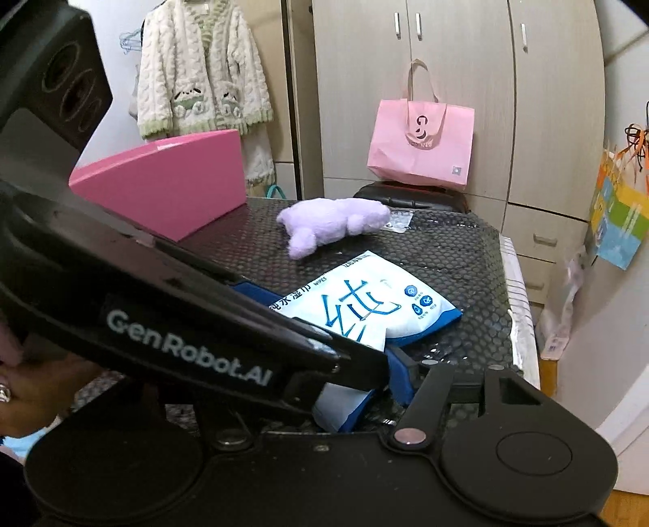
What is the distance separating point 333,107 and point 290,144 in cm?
32.6

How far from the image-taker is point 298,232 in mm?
260

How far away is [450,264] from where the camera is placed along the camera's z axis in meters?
0.247

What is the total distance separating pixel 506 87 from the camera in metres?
0.664

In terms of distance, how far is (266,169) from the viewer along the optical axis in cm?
130.6

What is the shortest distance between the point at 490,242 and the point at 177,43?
1162 mm

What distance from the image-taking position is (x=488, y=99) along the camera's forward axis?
2.345 ft

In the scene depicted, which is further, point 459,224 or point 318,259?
point 459,224

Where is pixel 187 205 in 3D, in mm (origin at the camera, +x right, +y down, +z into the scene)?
(-156, -89, 323)

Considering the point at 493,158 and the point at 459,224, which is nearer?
the point at 459,224

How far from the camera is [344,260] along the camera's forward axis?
0.851 ft

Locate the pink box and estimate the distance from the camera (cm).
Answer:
[170, 183], 29.0 cm

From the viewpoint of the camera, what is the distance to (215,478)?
4.4 cm

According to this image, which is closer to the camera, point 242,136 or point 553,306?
point 553,306

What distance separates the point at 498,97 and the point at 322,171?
2.477 feet

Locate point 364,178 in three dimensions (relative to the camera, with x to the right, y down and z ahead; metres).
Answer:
(0.162, -0.382, 1.063)

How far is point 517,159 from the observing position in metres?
0.772

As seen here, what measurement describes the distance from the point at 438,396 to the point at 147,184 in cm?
31.0
